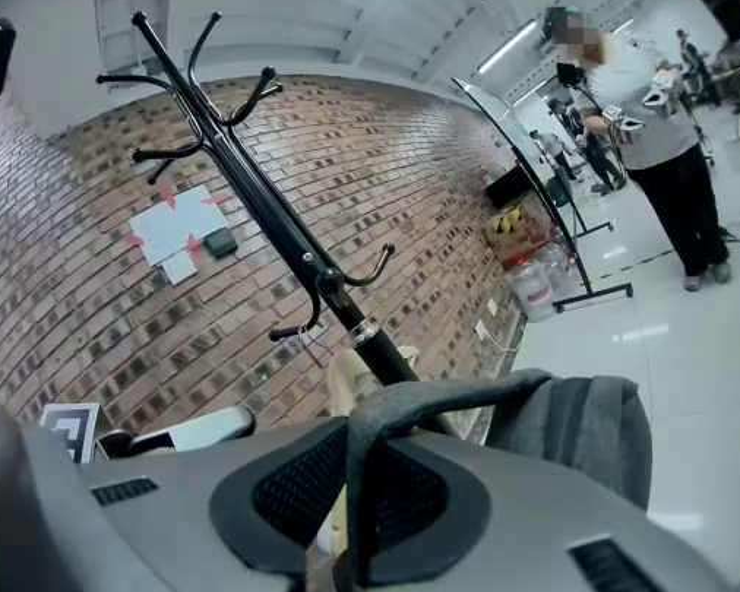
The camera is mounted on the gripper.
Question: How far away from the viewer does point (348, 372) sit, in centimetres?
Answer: 30.9cm

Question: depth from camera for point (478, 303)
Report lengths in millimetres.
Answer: 1202mm

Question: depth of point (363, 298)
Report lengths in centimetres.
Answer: 82.9cm

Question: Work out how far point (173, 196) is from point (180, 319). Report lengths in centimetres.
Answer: 43.1cm

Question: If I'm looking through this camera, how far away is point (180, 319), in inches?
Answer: 20.0in

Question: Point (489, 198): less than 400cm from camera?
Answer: yes

